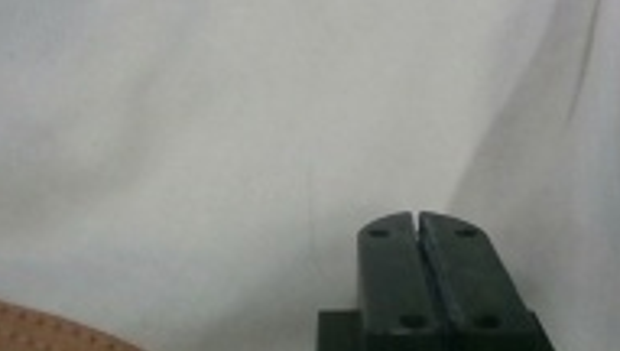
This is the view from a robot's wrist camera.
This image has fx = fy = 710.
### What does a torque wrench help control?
How tightly a bolt is turned

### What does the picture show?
It shows a dark gripper in front of whitish cloth, with a bit of something brown and textured in the corner.

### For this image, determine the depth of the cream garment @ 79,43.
About 0.126 m.

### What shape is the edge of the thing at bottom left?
Its visible edge is a smooth, rounded curve.

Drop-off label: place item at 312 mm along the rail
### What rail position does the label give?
The label gives a position of 312 mm along the rail.

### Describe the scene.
Pale, softly creased fabric fills most of the view. A dark two-fingered gripper reaches in from the bottom, right of centre. Part of a brown, textured item shows in the lower left corner.

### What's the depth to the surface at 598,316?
It's roughly 0.101 m from the lens.

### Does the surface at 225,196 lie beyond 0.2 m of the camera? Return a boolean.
False

